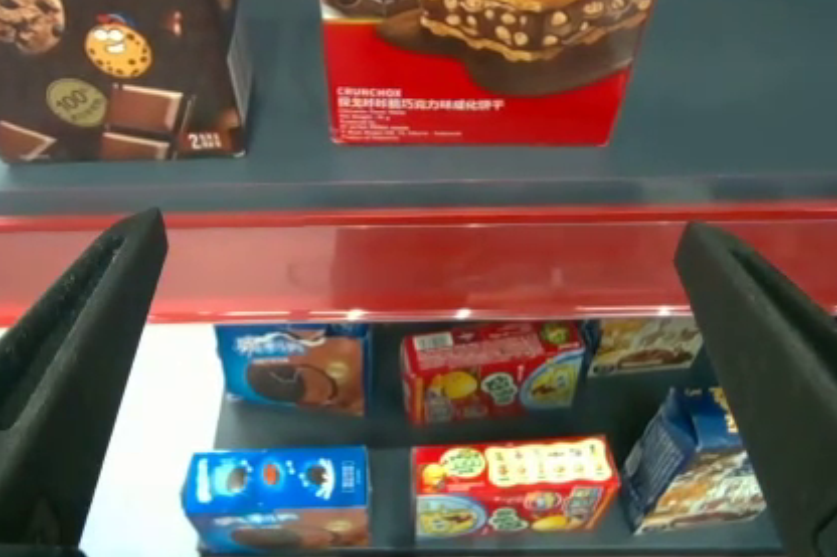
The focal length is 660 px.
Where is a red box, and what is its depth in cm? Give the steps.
Pixel: (499, 368)
Edge pixels: (404, 378), (582, 363)
Size in pixels = √((582 - 404)² + (378 - 363)²) = 179 px
Physical size ≈ 14.4 cm
Distance from the camera = focal length × physical size / size in pixels = 660 × 14.4 / 179 = 53.1 cm
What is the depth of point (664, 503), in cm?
45.6
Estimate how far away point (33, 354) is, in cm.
9.0
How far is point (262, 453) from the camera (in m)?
0.467
